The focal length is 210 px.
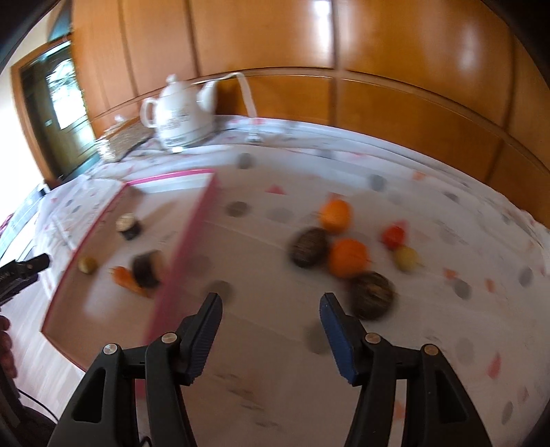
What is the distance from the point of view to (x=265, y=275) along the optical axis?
0.206 m

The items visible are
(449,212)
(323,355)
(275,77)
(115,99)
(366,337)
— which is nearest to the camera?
(366,337)

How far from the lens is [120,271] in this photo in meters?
0.190

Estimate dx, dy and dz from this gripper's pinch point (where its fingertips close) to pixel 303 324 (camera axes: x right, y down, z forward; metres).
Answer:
(0.027, 0.037, 0.041)

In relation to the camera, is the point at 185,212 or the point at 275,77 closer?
the point at 185,212

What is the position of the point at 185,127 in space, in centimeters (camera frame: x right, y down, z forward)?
(-19.4, -25.6, 40.6)

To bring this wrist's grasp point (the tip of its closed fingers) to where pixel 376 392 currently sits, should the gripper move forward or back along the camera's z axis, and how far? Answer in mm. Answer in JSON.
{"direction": "back", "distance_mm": 88}

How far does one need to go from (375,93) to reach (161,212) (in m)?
0.445

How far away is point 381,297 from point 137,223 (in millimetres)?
298

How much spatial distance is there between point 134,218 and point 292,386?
0.268 metres

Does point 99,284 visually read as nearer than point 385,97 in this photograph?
Yes

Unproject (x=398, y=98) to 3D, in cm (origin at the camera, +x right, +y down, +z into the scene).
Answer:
(24.9, -27.3, 28.5)

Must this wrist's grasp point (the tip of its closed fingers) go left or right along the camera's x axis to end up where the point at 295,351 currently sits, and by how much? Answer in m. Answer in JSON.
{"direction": "right", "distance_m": 0.019}

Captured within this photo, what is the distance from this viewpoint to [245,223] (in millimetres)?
255

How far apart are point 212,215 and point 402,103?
40.6 centimetres

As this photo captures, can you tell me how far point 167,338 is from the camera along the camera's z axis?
6.4 centimetres

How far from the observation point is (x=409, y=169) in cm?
26.9

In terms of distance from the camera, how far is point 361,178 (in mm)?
300

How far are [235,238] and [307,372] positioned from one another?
16.1 centimetres

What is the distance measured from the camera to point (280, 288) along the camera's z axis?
7.69 inches

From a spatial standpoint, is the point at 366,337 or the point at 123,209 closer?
the point at 366,337

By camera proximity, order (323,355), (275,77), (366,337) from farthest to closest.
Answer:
(275,77)
(323,355)
(366,337)

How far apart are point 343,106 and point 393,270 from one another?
0.351m

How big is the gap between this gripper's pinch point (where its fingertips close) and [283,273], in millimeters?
78

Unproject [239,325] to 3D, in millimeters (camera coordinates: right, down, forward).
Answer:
(-27, 74, 172)

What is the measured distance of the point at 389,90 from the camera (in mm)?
284

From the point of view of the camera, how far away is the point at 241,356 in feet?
0.502
